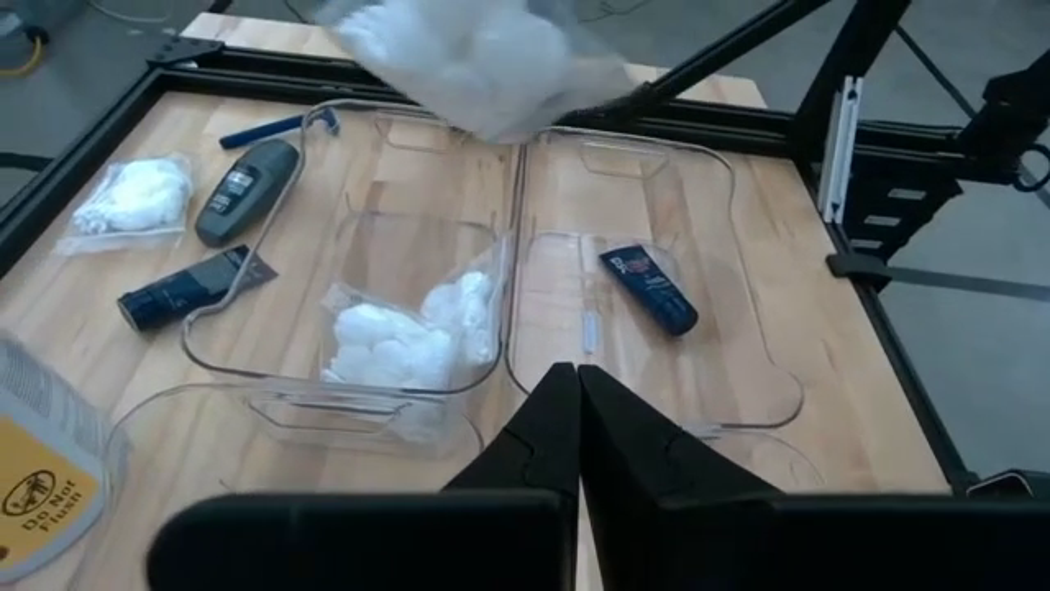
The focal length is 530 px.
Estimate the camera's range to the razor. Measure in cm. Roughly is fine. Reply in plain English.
The razor appears at a camera distance of 54 centimeters.

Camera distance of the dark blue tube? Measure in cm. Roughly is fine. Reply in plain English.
Judging by eye, the dark blue tube is 45 centimeters from the camera.

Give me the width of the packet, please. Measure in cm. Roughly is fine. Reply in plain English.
The packet measures 9 centimeters across.

